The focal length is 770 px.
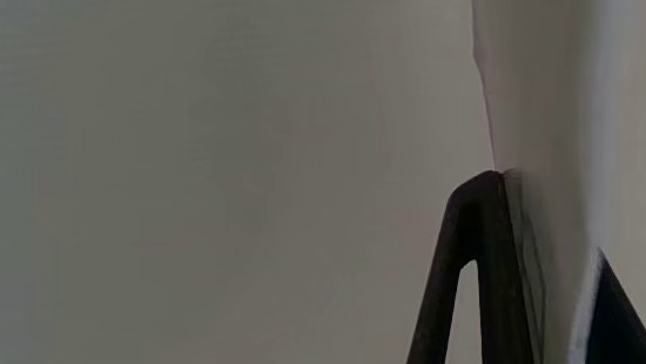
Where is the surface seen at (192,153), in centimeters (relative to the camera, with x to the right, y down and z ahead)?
(-2.8, -0.6, 17.2)

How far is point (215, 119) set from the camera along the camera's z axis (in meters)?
0.17

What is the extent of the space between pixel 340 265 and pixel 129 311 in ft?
0.18

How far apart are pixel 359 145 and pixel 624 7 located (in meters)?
0.08

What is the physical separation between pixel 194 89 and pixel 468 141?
0.07 meters

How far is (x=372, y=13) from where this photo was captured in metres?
0.17

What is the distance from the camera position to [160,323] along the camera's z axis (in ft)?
0.65

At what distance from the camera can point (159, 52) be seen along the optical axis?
0.16 meters

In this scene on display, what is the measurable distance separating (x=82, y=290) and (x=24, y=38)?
63mm

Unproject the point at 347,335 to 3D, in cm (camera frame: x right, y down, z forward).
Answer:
(0.7, 4.6, 22.5)

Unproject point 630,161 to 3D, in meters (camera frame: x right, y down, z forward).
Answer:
(0.092, -0.006, 0.221)

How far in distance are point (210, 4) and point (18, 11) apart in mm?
33

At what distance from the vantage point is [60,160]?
16.5 cm

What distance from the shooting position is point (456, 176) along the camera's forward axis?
201 millimetres

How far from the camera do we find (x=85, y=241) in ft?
0.58

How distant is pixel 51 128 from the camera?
160mm

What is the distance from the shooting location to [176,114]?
166mm

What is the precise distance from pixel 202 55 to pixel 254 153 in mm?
27
